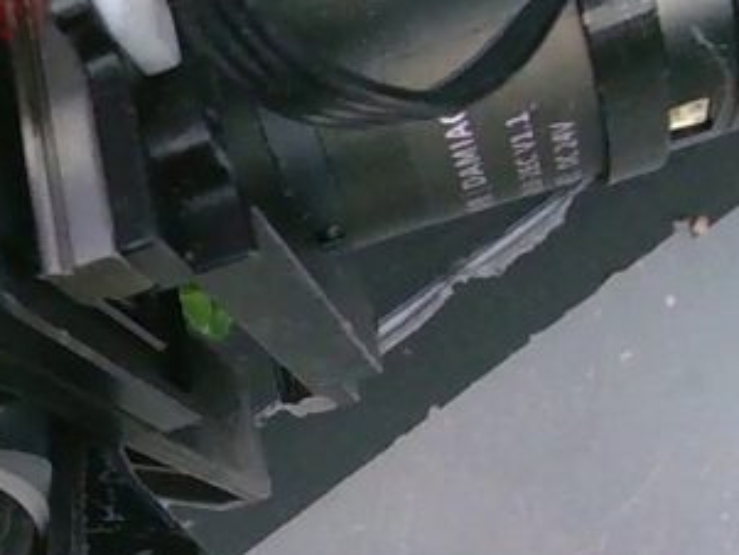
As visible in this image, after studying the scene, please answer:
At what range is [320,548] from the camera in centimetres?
49.0

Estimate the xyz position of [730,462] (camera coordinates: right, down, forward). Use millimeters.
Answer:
(180, 96, 605)

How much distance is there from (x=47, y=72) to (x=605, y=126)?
0.061m

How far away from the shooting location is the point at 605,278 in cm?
52.2

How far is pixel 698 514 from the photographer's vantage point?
607 mm

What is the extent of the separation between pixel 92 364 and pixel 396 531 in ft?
1.389

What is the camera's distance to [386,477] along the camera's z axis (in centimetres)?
49.6

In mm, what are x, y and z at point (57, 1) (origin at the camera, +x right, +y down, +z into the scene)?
(-27, -24, 89)

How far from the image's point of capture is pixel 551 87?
116 millimetres

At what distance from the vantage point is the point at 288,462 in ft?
1.528

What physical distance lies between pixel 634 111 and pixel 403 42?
0.089 feet

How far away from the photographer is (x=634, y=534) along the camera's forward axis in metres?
0.588

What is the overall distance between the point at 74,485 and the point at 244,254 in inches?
1.12

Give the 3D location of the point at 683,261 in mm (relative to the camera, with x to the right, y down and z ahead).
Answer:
(141, -7, 542)

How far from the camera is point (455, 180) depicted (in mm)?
122

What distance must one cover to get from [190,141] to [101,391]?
3.2 cm

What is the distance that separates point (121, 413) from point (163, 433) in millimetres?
14

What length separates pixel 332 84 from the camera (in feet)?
0.331
